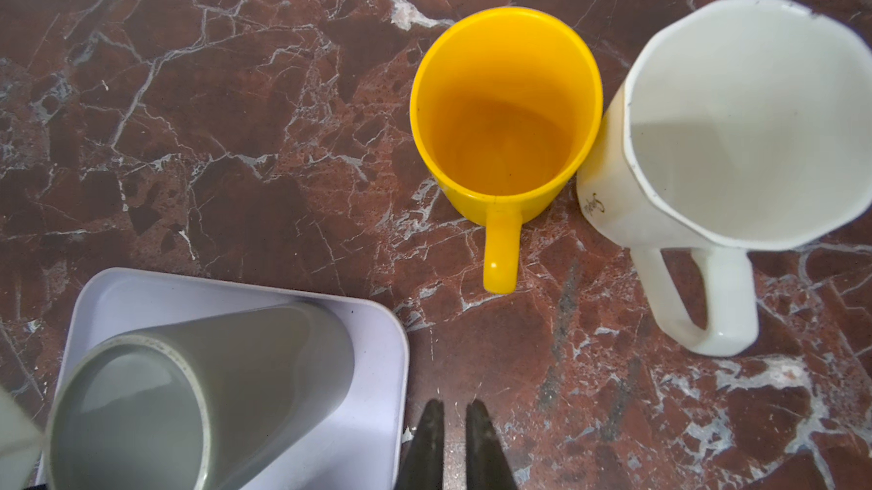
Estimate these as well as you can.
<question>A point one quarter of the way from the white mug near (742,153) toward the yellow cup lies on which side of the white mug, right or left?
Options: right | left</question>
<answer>left</answer>
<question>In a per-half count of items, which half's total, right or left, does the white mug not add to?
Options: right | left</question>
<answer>left</answer>
